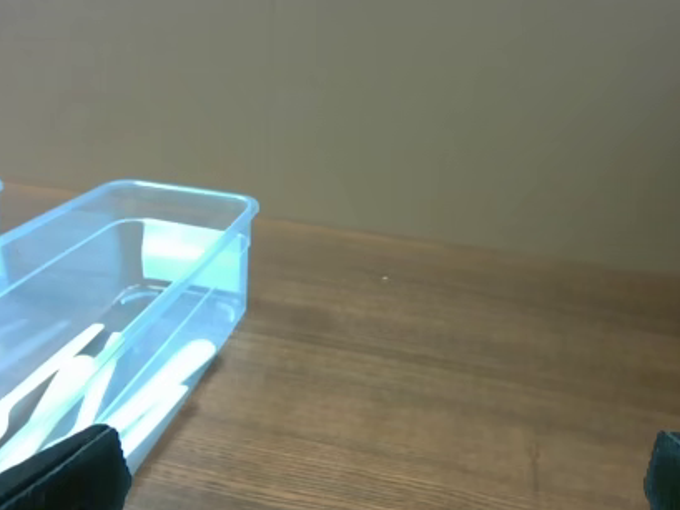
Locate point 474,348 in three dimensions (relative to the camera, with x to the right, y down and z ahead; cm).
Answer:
(11.5, 7.9, 44.8)

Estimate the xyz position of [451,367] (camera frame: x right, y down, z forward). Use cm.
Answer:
(8.9, 9.0, 42.1)

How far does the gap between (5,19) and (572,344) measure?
2.267 feet

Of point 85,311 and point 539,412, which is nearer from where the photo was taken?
point 539,412

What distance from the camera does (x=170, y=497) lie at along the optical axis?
307 millimetres

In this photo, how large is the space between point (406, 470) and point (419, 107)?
1.247 ft

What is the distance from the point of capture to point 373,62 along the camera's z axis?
0.559 metres

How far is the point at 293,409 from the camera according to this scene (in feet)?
1.226

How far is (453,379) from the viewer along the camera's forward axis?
40.9 centimetres

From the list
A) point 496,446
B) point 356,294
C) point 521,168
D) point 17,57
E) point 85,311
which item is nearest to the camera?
point 496,446

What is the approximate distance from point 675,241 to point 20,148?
0.789 metres

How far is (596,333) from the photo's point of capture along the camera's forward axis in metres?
0.477

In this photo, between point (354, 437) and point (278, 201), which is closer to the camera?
point (354, 437)

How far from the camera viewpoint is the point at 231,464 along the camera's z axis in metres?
0.329

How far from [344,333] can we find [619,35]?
1.267 ft

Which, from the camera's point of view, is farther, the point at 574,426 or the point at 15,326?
the point at 15,326

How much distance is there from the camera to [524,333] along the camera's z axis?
47.0 cm

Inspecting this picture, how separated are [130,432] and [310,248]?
0.981 feet

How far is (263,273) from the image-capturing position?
0.540 meters

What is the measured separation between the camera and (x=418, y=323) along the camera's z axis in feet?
1.568

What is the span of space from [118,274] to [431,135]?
0.340 meters

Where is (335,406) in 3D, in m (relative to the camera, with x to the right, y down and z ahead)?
(-0.003, 0.105, 0.377)

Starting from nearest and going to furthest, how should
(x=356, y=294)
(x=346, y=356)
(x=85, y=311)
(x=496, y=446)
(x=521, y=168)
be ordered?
(x=496, y=446), (x=346, y=356), (x=85, y=311), (x=356, y=294), (x=521, y=168)
